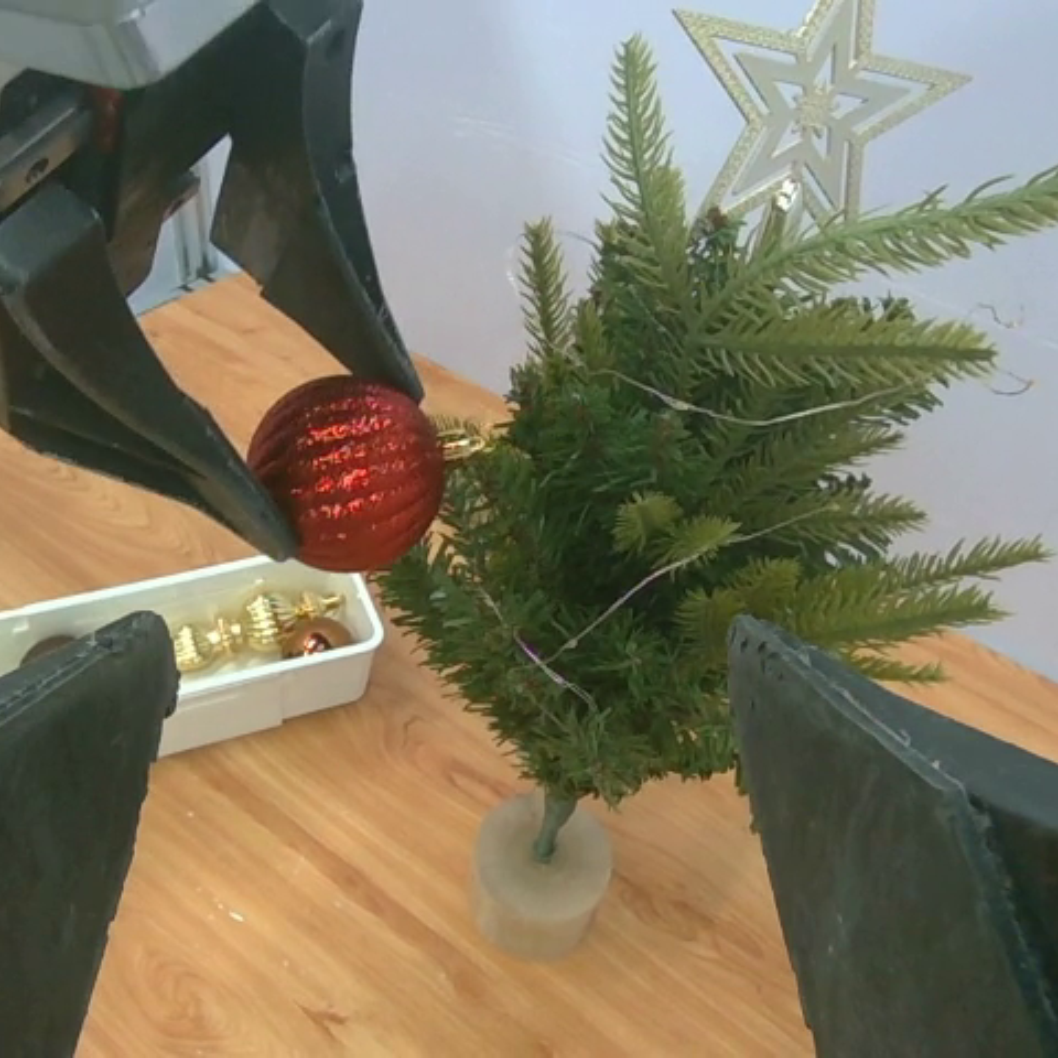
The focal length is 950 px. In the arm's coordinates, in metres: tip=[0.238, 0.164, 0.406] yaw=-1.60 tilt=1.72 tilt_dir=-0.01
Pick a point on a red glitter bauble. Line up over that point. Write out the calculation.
Red glitter bauble: pixel (344, 457)
Going straight down, the gripper lands: below the picture
Offset right in the picture ≈ -0.029 m
Offset up in the picture ≈ 0.103 m
Picture right, in the arm's axes = (cos(yaw), sin(yaw)) = (cos(-1.60), sin(-1.60)) = (-0.029, -1.000)
Picture up, in the arm's axes = (-sin(yaw), cos(yaw)) = (1.000, -0.029)
Move = offset right × picture right + offset up × picture up = -0.029 × (-0.029, -1.000) + 0.103 × (1.000, -0.029) = (0.104, 0.026) m
Goal = tip + move = (0.238, 0.164) + (0.104, 0.026) = (0.342, 0.190) m
Distance to move = √(0.104² + 0.026²) = 0.107 m
Lined up before the move (within 0.02 m)? 0.107 ≥ 0.02, so no
